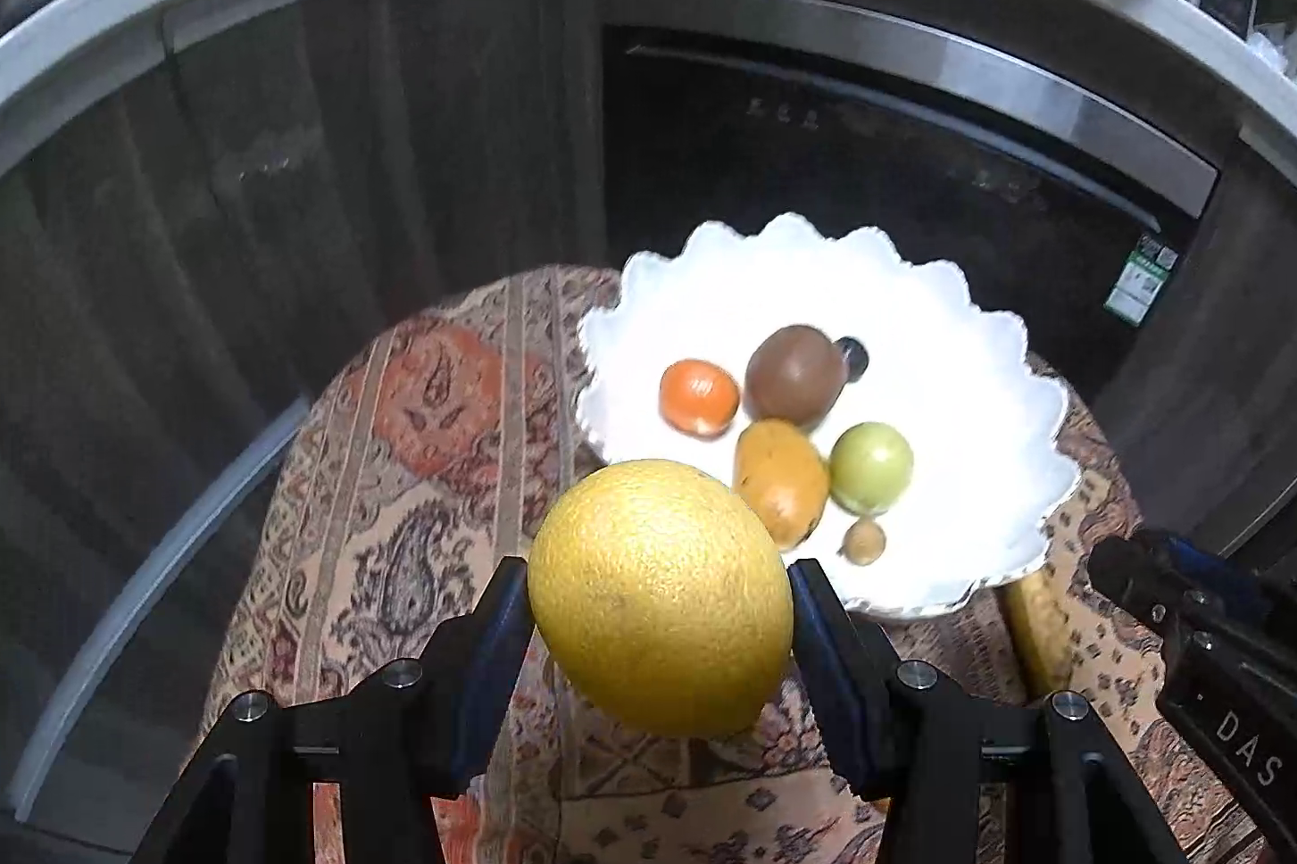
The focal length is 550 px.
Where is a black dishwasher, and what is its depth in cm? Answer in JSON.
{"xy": [736, 134], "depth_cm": 47.5}
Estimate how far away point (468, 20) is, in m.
0.37
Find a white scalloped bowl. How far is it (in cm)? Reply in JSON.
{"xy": [950, 376], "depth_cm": 33.4}
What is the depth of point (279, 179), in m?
0.30
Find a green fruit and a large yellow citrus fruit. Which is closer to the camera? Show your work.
Green fruit: pixel (870, 464), depth ≈ 26.6 cm
Large yellow citrus fruit: pixel (657, 585), depth ≈ 9.2 cm
Depths: 9.2 < 26.6
Answer: large yellow citrus fruit
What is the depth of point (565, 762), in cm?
20.9
